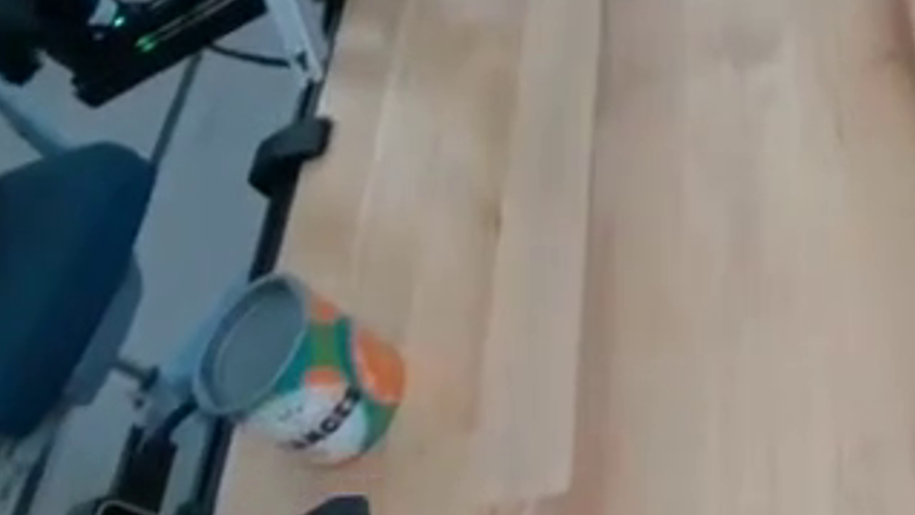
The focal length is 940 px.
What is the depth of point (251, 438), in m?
0.439
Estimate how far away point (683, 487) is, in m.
0.308
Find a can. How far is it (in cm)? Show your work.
Location: (300, 375)
Opposite edges: (215, 329), (395, 412)
Size in pixels = √((395 − 215)² + (412 − 329)²) = 198 px
Actual size ≈ 8.2 cm
Distance = focal length × actual size ÷ size in pixels = 940 × 8.2 ÷ 198 = 38.9 cm
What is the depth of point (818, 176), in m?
0.339
